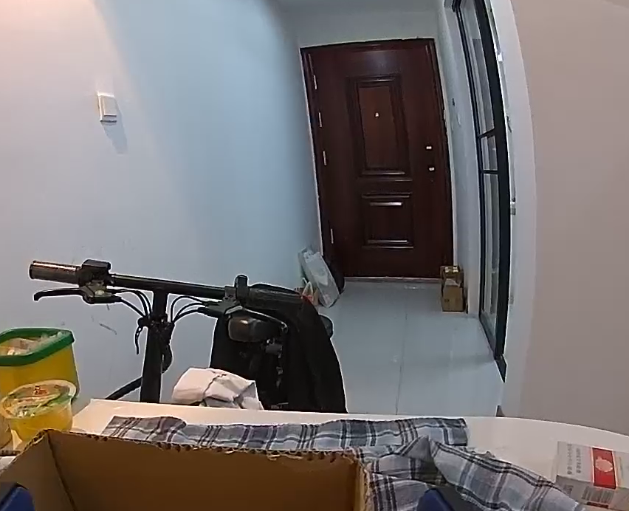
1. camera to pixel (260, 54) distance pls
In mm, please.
~2809 mm
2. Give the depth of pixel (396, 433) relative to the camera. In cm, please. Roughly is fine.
~41 cm
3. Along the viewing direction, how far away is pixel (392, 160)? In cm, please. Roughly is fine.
~391 cm
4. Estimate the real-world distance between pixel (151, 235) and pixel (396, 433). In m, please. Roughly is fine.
~1.29 m
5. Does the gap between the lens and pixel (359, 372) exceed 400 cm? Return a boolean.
false
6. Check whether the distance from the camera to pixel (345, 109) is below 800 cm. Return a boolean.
true
